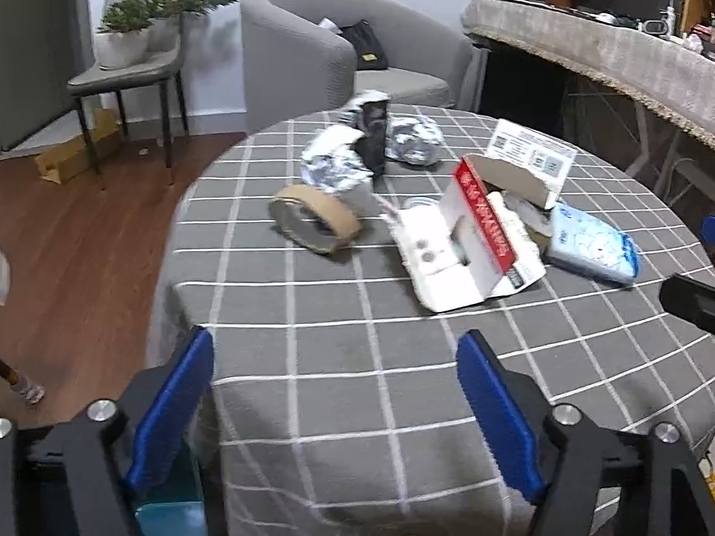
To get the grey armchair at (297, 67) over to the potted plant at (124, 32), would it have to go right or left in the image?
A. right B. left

B.

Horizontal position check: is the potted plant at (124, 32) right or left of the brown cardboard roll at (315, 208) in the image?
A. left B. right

A.

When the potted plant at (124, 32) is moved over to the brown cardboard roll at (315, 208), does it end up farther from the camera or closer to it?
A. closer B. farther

A.

